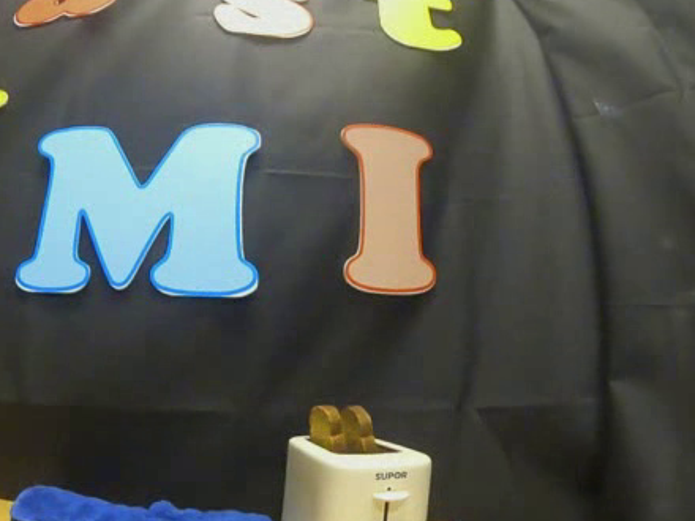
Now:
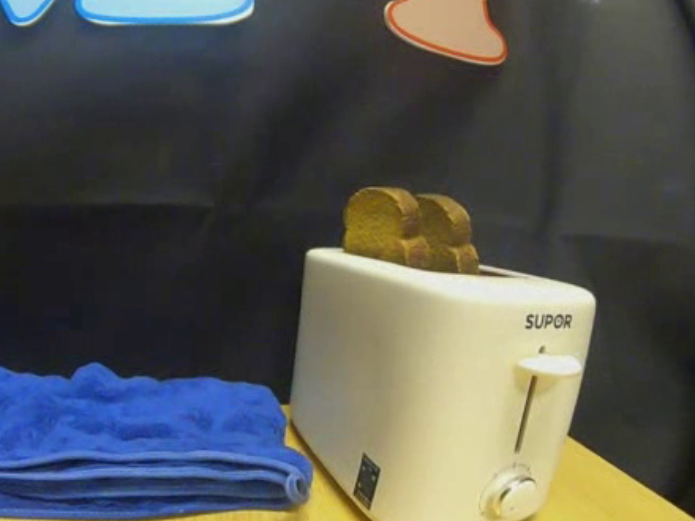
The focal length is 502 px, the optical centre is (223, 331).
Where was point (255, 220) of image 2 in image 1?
[261, 418]
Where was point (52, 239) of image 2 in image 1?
[140, 425]
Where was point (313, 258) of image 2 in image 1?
[291, 443]
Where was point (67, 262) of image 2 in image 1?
[148, 439]
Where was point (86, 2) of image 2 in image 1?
[156, 275]
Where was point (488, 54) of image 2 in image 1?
[420, 284]
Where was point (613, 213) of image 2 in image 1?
[512, 386]
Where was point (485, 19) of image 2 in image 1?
[419, 254]
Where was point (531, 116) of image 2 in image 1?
[454, 322]
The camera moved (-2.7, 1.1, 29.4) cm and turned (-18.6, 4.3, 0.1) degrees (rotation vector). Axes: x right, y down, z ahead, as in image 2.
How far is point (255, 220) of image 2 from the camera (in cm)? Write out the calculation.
Match in image 1: (261, 418)
Lens distortion: too large to triangulate
Depth by eye ~ 41.7 cm
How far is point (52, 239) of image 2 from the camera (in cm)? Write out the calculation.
Match in image 1: (140, 425)
Lens distortion: too large to triangulate
Depth by eye ~ 39.7 cm
